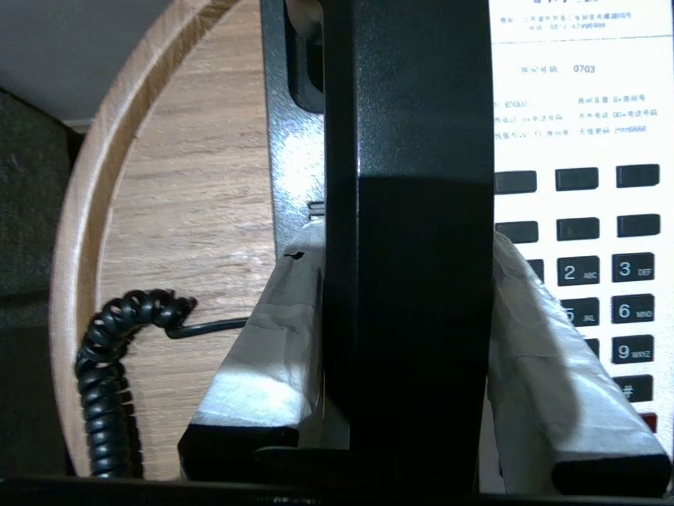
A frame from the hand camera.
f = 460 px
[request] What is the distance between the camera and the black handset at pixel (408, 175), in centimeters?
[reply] 8.9 centimeters
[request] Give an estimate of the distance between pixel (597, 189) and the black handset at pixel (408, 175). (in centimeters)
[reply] 13.3 centimeters
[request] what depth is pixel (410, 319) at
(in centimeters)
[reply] 9.0 centimeters
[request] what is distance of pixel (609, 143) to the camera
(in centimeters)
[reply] 18.3 centimeters
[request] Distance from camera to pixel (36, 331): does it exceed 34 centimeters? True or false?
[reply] true
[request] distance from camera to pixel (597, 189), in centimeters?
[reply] 18.3 centimeters
